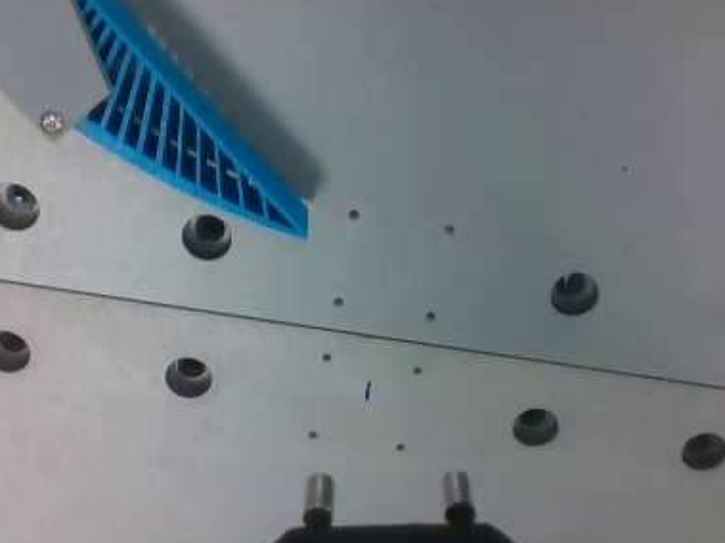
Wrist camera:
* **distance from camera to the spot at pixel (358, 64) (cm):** 40.7
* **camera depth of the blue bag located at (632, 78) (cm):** Blue bag not found.
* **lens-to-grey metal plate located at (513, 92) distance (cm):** 41.2
